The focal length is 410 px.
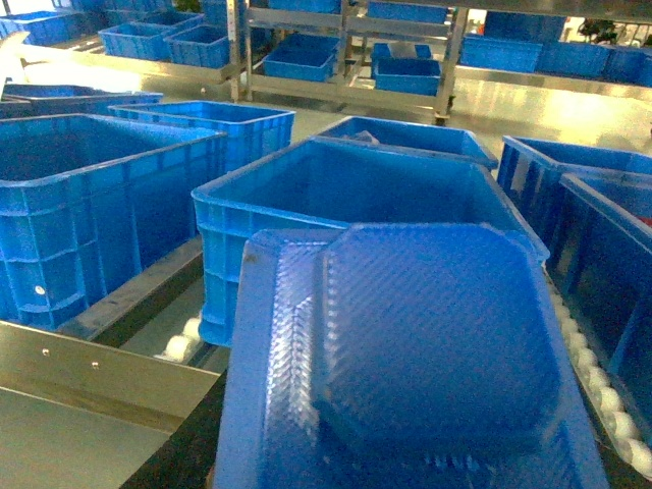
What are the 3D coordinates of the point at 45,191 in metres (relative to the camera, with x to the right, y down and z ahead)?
(-0.271, -0.060, 0.381)

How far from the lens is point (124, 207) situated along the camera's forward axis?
0.491 m

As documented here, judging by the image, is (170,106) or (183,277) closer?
(183,277)

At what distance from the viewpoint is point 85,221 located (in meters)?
0.431

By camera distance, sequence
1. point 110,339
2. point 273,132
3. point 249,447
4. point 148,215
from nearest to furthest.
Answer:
point 249,447 → point 110,339 → point 148,215 → point 273,132

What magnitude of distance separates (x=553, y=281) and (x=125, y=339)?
642 mm

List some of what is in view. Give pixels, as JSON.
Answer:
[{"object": "blue bin", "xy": [346, 204]}]

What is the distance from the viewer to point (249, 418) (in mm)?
70

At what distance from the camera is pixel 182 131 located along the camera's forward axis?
75.3 centimetres

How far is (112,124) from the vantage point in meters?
0.773

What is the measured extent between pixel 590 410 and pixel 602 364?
7.7cm

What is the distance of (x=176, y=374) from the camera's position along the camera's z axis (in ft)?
1.305

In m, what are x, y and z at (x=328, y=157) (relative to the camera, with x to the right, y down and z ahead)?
(-0.014, -0.179, 0.756)

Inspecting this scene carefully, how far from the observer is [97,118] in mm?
778

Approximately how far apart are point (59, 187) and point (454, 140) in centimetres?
97.3

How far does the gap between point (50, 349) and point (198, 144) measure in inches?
14.29

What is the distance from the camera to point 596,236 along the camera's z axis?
1.795ft

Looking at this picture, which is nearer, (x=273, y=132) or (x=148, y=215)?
(x=148, y=215)
